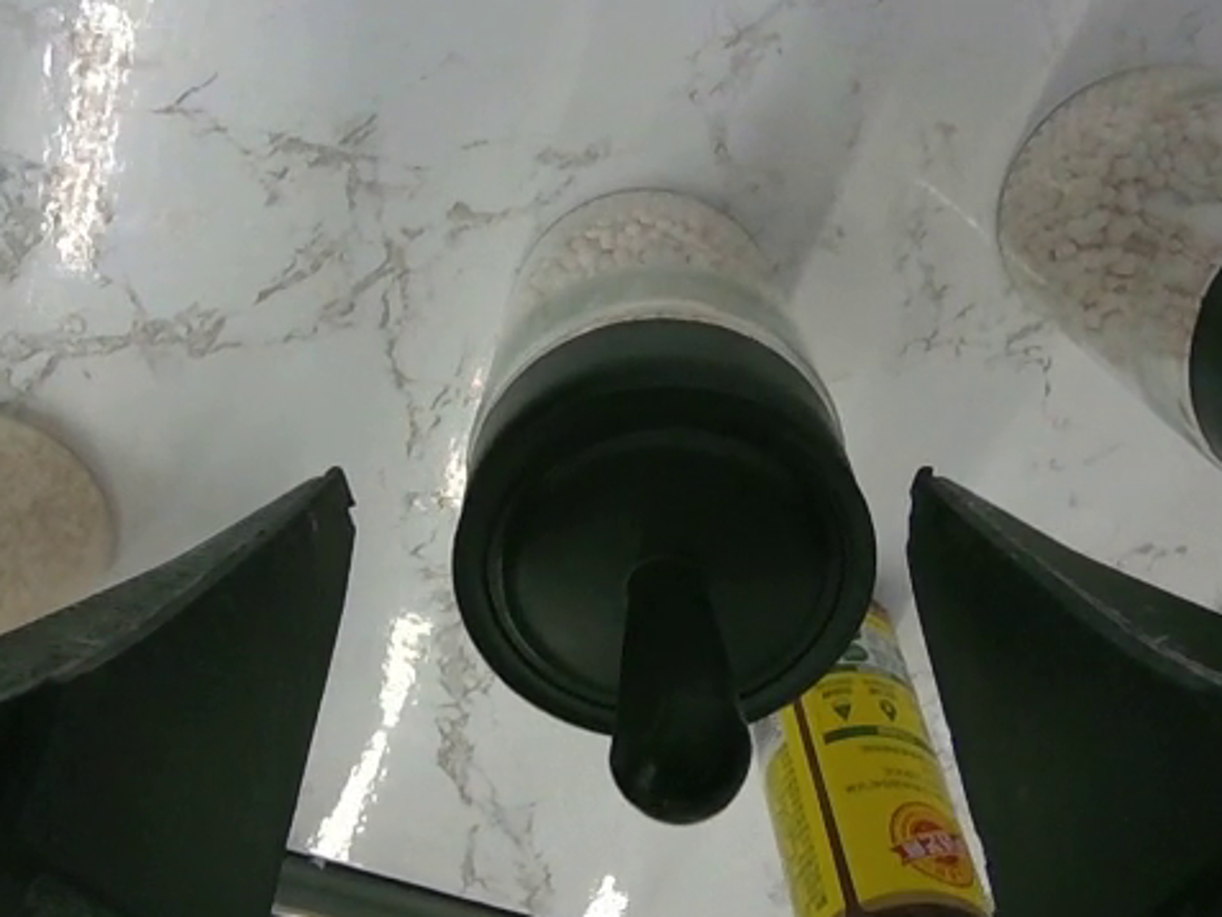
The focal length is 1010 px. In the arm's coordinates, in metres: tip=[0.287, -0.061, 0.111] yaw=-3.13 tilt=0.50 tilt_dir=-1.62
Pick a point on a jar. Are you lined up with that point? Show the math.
Jar: at (1218, 231)
Going straight down, the gripper lands at: (628, 508)
Gap right in the picture ~ 0.094 m
Gap up in the picture ~ 0.037 m
Picture right, in the arm's axes = (cos(yaw), sin(yaw)) = (cos(-3.13), sin(-3.13)) = (-1.000, -0.012)
Picture up, in the arm's axes = (-sin(yaw), cos(yaw)) = (0.012, -1.000)
Move = gap right * picture right + gap up * picture up = 0.094 * (-1.000, -0.012) + 0.037 * (0.012, -1.000) = (-0.094, -0.038) m
Goal = tip + move = (0.287, -0.061) + (-0.094, -0.038) = (0.193, -0.099) m
Distance to move = sqrt((-0.094)**2 + (-0.038)**2) = 0.101 m
Lined up (within 0.02 m)? 0.101 >= 0.02, so no
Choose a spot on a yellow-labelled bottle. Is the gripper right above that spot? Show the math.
Yellow-labelled bottle: at (887, 892)
Going straight down, the gripper lands at: (628, 508)
Gap right in the picture ~ 0.048 m
Gap up in the picture ~ -0.085 m
Picture right, in the arm's axes = (cos(yaw), sin(yaw)) = (cos(-3.13), sin(-3.13)) = (-1.000, -0.012)
Picture up, in the arm's axes = (-sin(yaw), cos(yaw)) = (0.012, -1.000)
Move = gap right * picture right + gap up * picture up = 0.048 * (-1.000, -0.012) + (-0.085) * (0.012, -1.000) = (-0.049, 0.084) m
Goal = tip + move = (0.287, -0.061) + (-0.049, 0.084) = (0.238, 0.023) m
Distance to move = sqrt((-0.049)**2 + 0.084**2) = 0.097 m
Lined up (within 0.02 m)? 0.097 >= 0.02, so no
